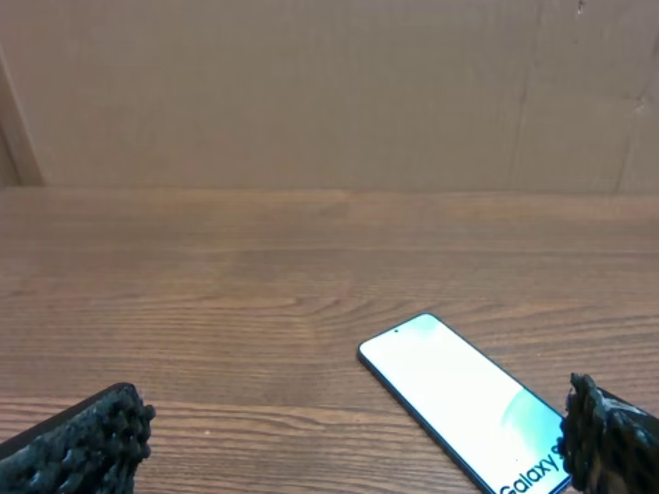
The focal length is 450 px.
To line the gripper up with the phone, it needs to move 3.3 inches right.
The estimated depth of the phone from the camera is 11.0 inches.
